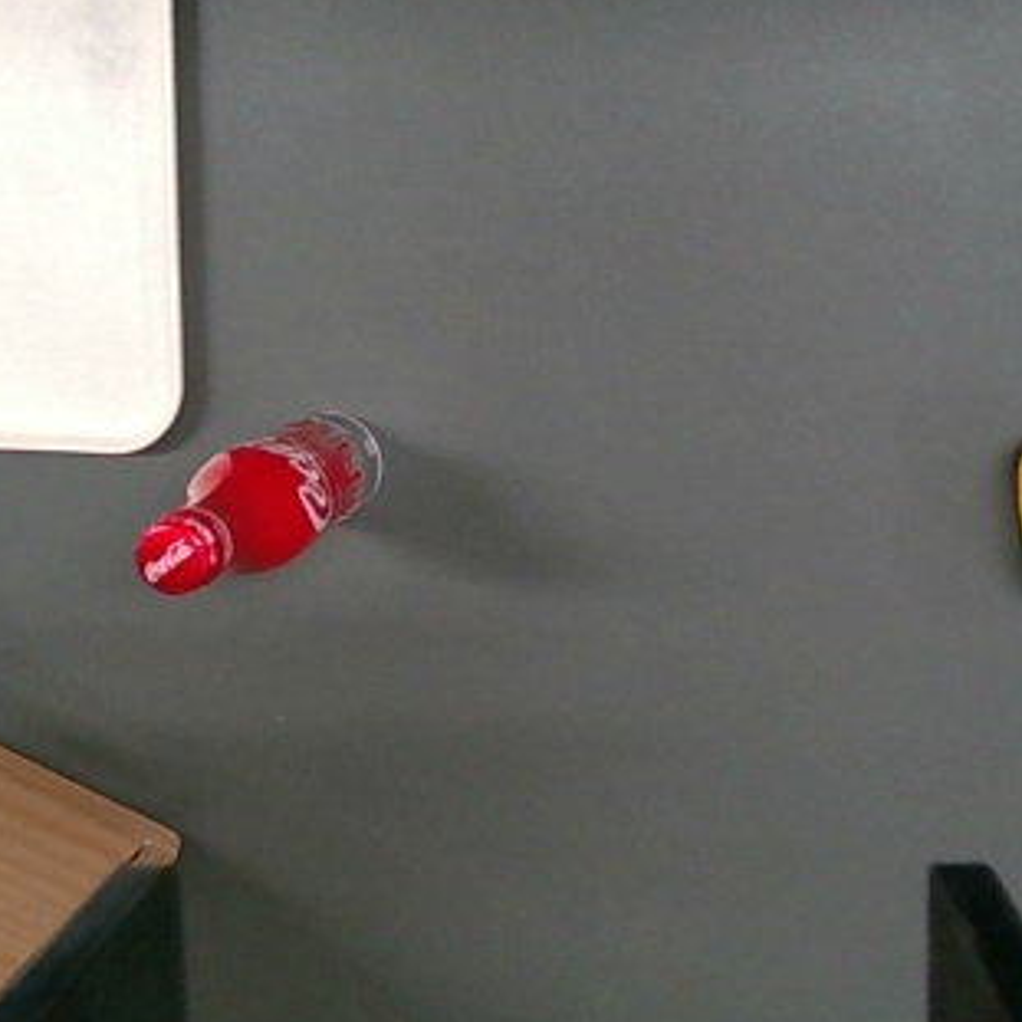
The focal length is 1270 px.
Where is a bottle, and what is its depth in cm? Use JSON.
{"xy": [264, 501], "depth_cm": 46.3}
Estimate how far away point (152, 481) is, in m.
0.62
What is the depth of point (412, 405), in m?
0.61
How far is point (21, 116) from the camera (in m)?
0.59
